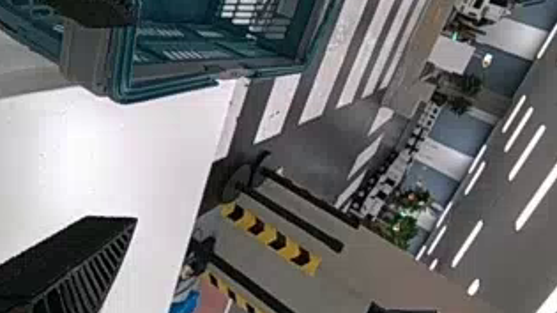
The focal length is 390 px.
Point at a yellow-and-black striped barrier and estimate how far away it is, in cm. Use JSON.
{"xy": [244, 220], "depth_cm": 276.6}
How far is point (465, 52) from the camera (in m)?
7.915
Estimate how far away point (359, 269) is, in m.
2.659
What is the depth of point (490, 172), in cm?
987.6
